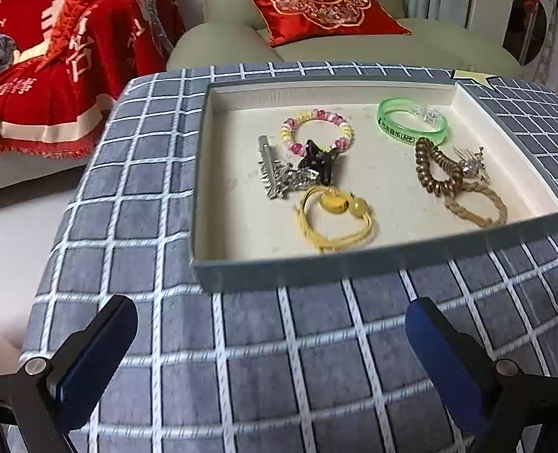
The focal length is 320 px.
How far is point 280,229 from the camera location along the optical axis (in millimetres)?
216

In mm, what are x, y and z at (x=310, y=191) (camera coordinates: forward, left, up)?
(225, -22, 24)

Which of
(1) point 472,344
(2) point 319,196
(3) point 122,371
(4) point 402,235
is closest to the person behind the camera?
(1) point 472,344

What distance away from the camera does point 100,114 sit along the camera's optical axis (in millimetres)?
723

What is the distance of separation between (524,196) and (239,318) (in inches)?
10.67

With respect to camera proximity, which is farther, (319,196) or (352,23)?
(352,23)

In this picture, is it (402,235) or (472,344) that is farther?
(402,235)

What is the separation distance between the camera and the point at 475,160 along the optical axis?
0.249 meters

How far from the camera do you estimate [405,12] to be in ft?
3.480

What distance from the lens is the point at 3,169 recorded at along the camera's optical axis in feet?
2.515

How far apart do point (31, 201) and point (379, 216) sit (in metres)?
1.298

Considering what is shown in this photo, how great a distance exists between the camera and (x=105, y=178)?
0.247 metres

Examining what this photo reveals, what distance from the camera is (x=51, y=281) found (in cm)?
18.4

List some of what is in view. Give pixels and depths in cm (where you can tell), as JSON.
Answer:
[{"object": "yellow cord hair tie", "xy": [334, 217]}, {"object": "checked tablecloth", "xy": [267, 397], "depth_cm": 15.0}, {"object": "pink-yellow bead bracelet", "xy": [317, 132]}, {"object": "brown coil hair tie", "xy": [436, 167]}, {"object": "green bangle", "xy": [412, 122]}, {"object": "shallow grey-blue tray", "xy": [376, 253], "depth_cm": 17.1}]

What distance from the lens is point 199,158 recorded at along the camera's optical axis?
0.736ft

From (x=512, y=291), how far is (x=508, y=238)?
39 mm

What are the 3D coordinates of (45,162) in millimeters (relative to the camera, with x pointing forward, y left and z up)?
(809, 740, 192)

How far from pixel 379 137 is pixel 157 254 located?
0.218 m
